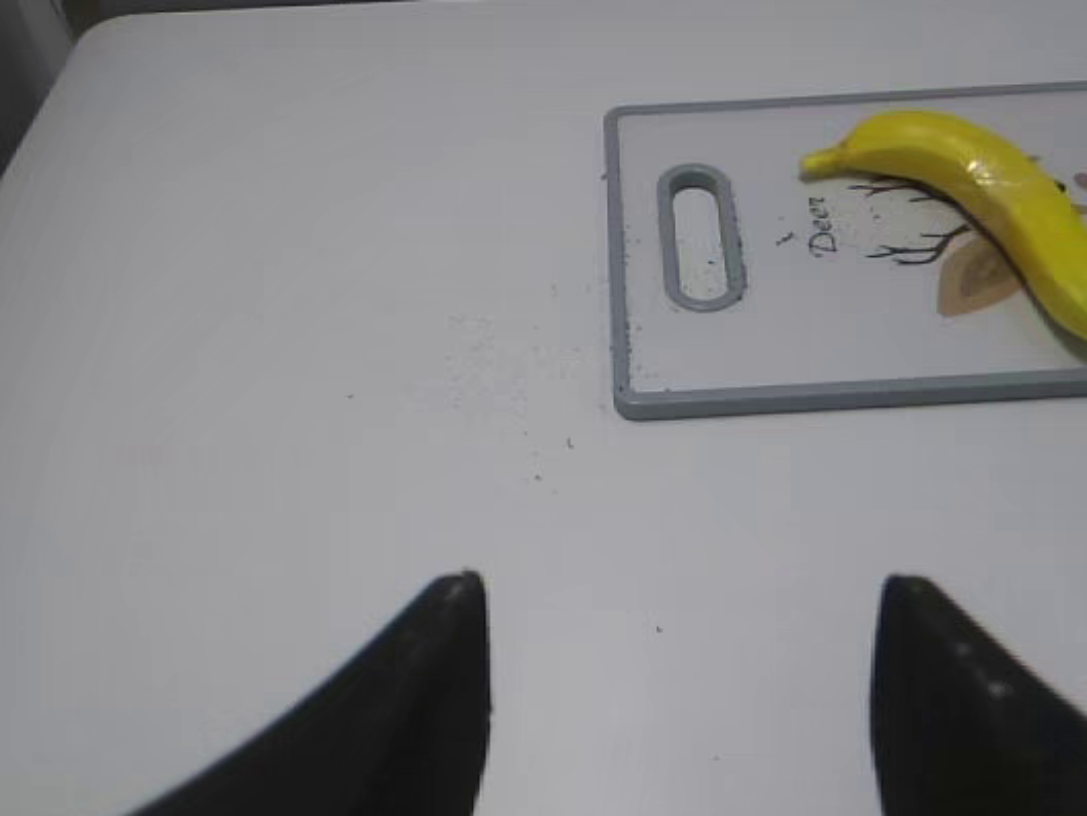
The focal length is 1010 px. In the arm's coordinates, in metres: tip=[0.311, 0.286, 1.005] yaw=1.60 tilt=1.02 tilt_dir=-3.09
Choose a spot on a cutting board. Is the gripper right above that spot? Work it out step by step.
Cutting board: at (770, 289)
Where the gripper would land: below the image
Offset right in the image ≈ 0.039 m
Offset up in the image ≈ 0.295 m
Image right, in the arm's axes = (cos(yaw), sin(yaw)) = (cos(1.60), sin(1.60)) = (-0.029, 1.000)
Image up, in the arm's axes = (-sin(yaw), cos(yaw)) = (-1.000, -0.029)
Move = offset right × image right + offset up × image up = 0.039 × (-0.029, 1.000) + 0.295 × (-1.000, -0.029) = (-0.296, 0.030) m
Target = tip + move = (0.311, 0.286) + (-0.296, 0.030) = (0.015, 0.316) m
Distance to move = √((-0.296)² + 0.030²) = 0.298 m
Lined up (within 0.02 m)? 0.298 ≥ 0.02, so no
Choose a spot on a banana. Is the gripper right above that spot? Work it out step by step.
Banana: at (943, 153)
Where the gripper would land: below the image
Offset right in the image ≈ 0.128 m
Offset up in the image ≈ 0.358 m
Image right, in the arm's axes = (cos(yaw), sin(yaw)) = (cos(1.60), sin(1.60)) = (-0.029, 1.000)
Image up, in the arm's axes = (-sin(yaw), cos(yaw)) = (-1.000, -0.029)
Move = offset right × image right + offset up × image up = 0.128 × (-0.029, 1.000) + 0.358 × (-1.000, -0.029) = (-0.362, 0.118) m
Target = tip + move = (0.311, 0.286) + (-0.362, 0.118) = (-0.051, 0.404) m
Distance to move = √((-0.362)² + 0.118²) = 0.381 m
Lined up (within 0.02 m)? 0.381 ≥ 0.02, so no
